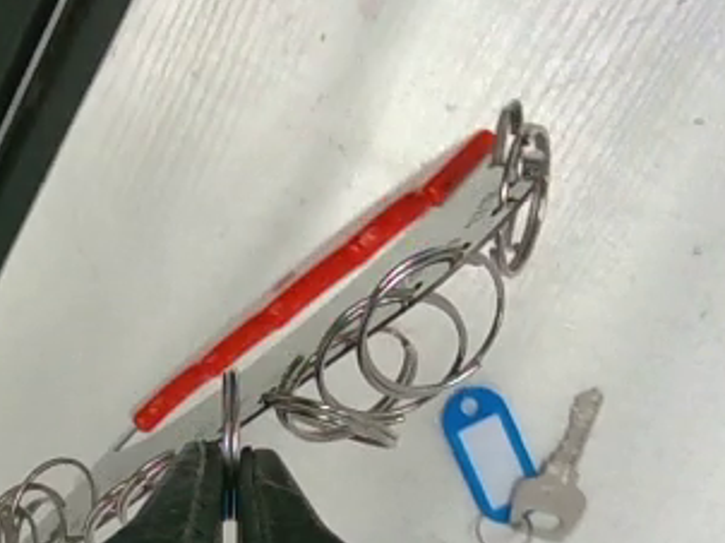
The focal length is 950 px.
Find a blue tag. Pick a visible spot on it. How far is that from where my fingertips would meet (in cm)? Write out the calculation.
Where the fingertips would meet: at (228, 471), depth ≈ 14.9 cm
Blue tag: at (483, 438), depth ≈ 31.1 cm
Ahead = object depth − fingertip depth = 31.1 − 14.9 = 16.2 cm
Right of the fingertips ≈ 8.1 cm
Down from the fingertips ≈ 1.0 cm
Distance = √(ahead² + right² + down²) = √(16.2² + 8.1² + 1.0²) = 18.1 cm
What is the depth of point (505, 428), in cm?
31.1
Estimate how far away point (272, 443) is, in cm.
32.3
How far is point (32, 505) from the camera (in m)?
0.33
